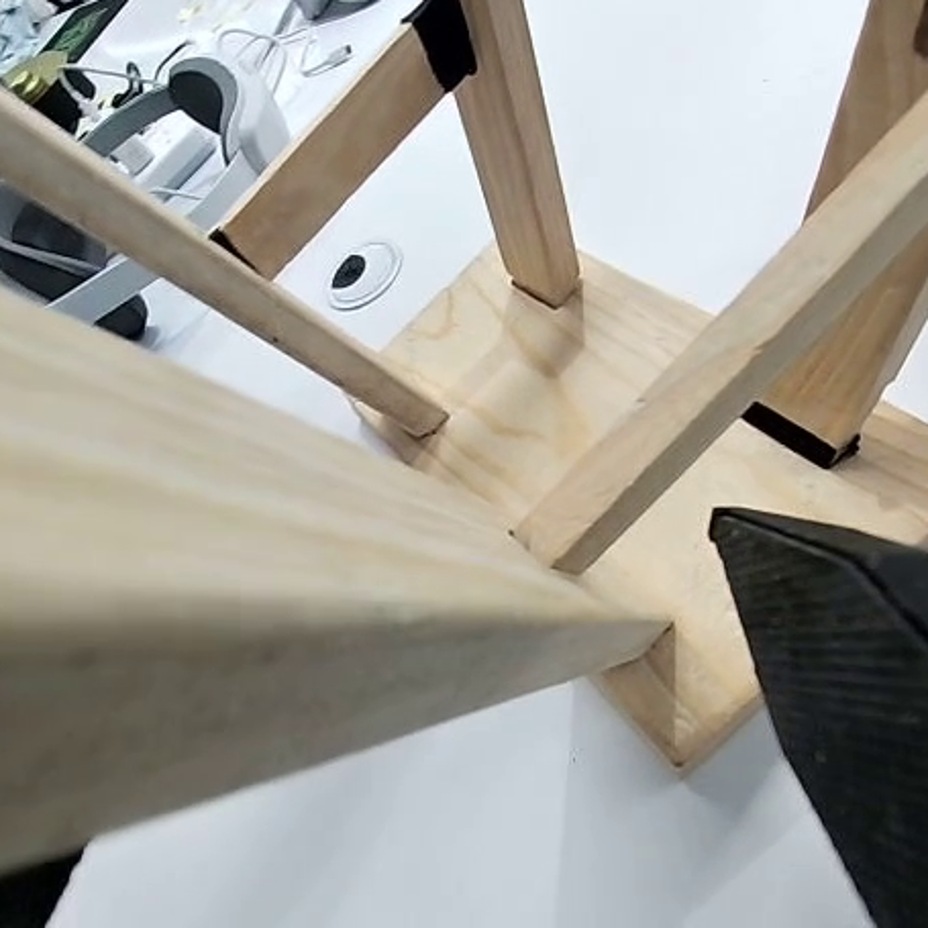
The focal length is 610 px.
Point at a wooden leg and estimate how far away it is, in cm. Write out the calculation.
Position in the image: (502, 102)
Edges: (467, 133), (546, 110)
Span in the image = √((546 - 467)² + (133 - 110)²) = 82 px
True span ≈ 3.3 cm
Depth = focal length · true span / span in the image = 610 · 3.3 / 82 = 24.5 cm
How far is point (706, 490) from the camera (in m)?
0.201
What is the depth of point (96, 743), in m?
0.050
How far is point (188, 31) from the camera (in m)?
0.829
